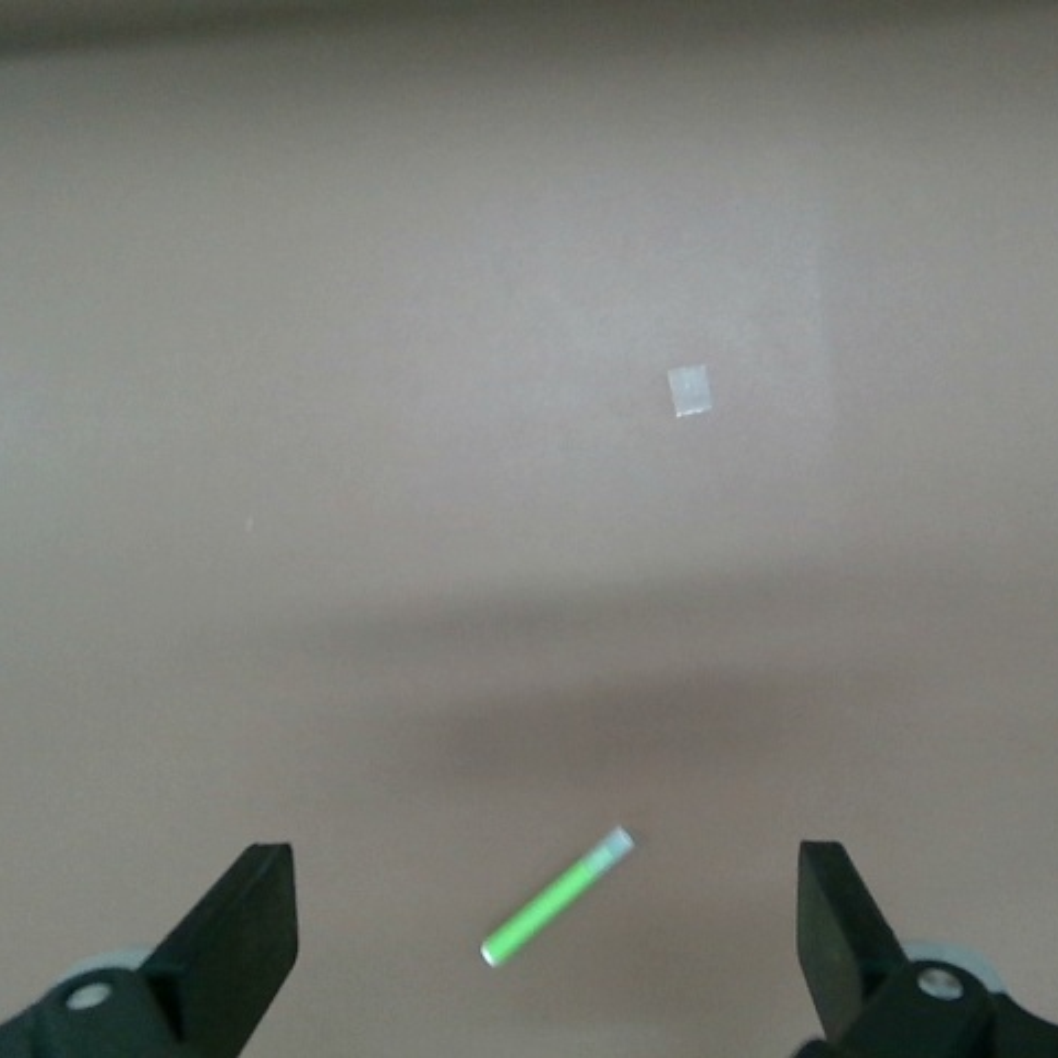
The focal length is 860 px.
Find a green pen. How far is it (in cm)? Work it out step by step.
Pixel: (510, 937)
Edge pixels: (485, 959), (629, 833)
Apparent size = sqrt((629 - 485)^2 + (959 - 833)^2) = 191 px
True size ≈ 13.6 cm
Depth = focal length * true size / apparent size = 860 * 13.6 / 191 = 61.2 cm
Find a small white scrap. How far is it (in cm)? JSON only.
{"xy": [691, 386], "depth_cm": 55.2}
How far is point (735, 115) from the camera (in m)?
0.531
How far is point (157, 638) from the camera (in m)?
0.578
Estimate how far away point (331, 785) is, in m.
0.589
